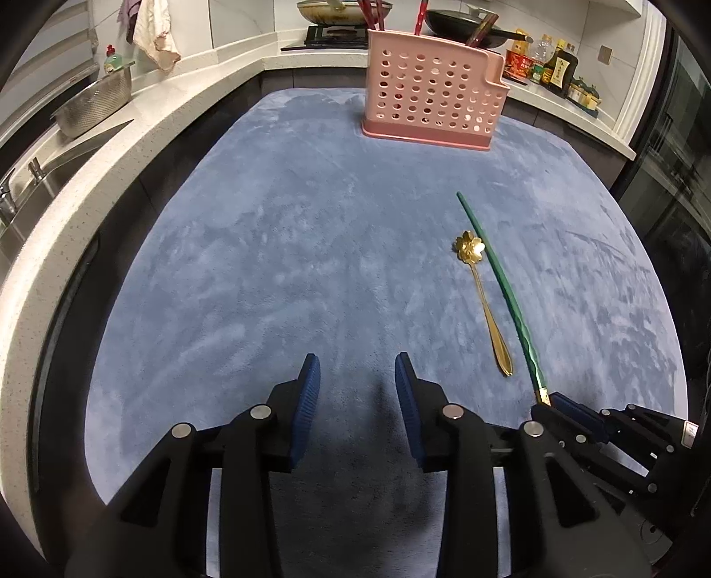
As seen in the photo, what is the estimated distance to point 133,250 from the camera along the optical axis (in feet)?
0.866

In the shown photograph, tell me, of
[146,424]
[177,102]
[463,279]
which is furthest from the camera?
[177,102]

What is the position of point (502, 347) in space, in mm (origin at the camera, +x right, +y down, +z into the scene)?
(103, 42, 171)

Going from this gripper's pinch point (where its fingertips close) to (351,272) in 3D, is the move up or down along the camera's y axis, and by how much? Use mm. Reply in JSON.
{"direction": "up", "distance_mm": 46}

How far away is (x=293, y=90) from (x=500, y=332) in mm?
532

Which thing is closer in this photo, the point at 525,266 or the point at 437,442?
the point at 437,442

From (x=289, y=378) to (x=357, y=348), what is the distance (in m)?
0.046

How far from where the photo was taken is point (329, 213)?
0.232 metres

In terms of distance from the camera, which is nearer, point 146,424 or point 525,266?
point 146,424

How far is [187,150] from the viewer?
0.342 meters

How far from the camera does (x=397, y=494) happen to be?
122 millimetres

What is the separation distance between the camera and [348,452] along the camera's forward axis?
13.5 centimetres

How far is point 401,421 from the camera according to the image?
0.146 m

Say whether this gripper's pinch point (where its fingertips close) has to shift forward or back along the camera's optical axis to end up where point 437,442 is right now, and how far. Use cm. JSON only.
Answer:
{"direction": "back", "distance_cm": 6.3}

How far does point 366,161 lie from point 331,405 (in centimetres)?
24.7

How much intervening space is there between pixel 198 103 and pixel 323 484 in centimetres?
51.4

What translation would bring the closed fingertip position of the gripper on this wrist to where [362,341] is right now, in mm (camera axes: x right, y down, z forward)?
(4, -1, 41)

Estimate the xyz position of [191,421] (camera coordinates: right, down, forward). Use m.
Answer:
(-0.105, 0.084, 0.136)

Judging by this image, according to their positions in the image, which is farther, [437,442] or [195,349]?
[195,349]

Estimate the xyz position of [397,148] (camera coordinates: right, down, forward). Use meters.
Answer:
(0.051, -0.172, 0.301)

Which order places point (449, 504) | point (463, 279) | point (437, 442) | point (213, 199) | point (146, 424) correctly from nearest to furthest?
point (449, 504) < point (437, 442) < point (146, 424) < point (463, 279) < point (213, 199)

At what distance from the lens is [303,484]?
12.3cm

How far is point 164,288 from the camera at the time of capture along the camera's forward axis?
0.185 metres

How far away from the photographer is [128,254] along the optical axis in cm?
25.4

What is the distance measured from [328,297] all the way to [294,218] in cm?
8.4

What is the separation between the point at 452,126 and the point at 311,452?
1.235 feet

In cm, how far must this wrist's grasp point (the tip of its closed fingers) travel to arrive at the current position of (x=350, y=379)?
3.4
